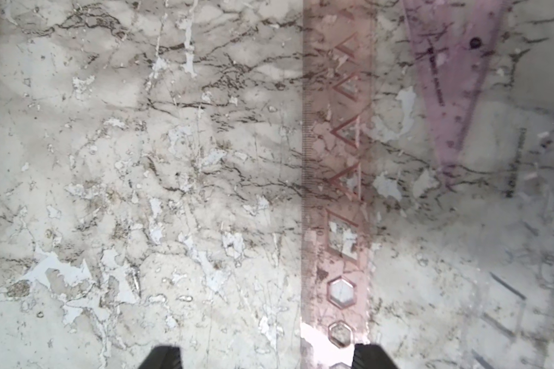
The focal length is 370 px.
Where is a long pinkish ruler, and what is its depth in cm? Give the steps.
Location: (339, 0)
Endpoints: (303, 220), (369, 221)
Size in the image = sqrt((369 - 303)**2 + (221 - 220)**2) = 66 px
Real size ~ 2.9 cm
Depth = focal length * real size / size in the image = 370 * 2.9 / 66 = 16.3 cm
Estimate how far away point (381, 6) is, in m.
0.157
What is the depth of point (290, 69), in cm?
16.9
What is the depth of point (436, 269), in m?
0.156
